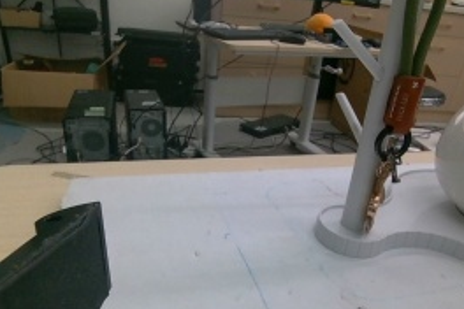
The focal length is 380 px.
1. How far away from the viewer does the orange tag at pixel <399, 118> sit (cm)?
25.1 centimetres.
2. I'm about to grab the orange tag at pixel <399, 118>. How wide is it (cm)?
2.0 centimetres.
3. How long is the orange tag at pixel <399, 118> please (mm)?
36 millimetres.
